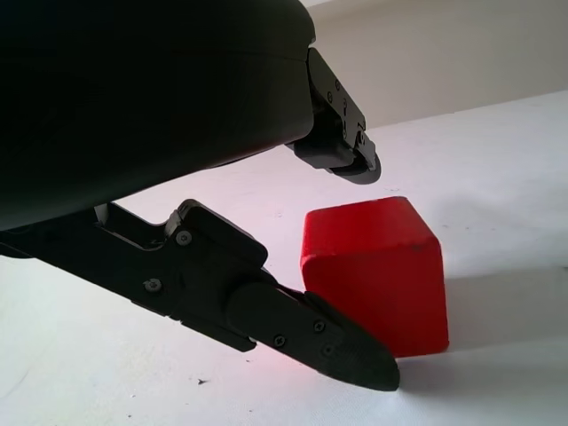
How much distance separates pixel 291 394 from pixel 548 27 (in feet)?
1.35

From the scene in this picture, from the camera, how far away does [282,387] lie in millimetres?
125

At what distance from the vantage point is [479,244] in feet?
0.52

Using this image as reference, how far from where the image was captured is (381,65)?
1.233ft

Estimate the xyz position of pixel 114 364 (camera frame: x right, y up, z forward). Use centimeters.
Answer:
(-7.8, -7.1, 15.8)

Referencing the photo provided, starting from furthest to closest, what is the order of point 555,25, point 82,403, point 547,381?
point 555,25, point 82,403, point 547,381

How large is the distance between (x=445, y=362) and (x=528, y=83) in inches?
14.02

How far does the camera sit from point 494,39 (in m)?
0.35

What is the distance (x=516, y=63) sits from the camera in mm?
349

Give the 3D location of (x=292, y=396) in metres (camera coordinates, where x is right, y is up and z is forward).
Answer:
(0.003, -0.065, 0.121)

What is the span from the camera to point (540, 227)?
15.6 cm

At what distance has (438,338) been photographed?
11.7cm

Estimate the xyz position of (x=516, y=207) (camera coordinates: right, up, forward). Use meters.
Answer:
(0.116, 0.001, 0.172)

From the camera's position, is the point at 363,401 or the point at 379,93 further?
the point at 379,93

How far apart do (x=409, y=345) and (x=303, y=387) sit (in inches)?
1.58

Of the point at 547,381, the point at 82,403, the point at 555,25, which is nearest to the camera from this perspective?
the point at 547,381

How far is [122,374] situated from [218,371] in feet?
0.16

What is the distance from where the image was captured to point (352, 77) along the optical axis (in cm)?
38.5

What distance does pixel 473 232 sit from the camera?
167mm

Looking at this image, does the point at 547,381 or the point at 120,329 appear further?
the point at 120,329

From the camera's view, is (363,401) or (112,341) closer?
(363,401)

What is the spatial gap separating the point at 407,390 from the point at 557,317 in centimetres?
5.9

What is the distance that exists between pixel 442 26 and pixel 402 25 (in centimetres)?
3.9
